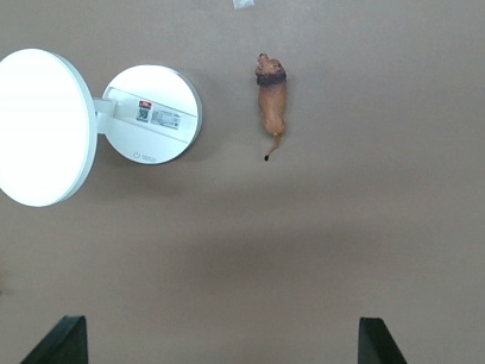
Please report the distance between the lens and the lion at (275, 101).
20.5 inches
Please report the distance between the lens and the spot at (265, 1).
21.3 inches
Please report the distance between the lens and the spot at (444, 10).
20.9 inches
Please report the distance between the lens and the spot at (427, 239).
23.4 inches
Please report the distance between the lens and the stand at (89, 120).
12.7 inches
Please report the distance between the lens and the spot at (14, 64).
13.4 inches
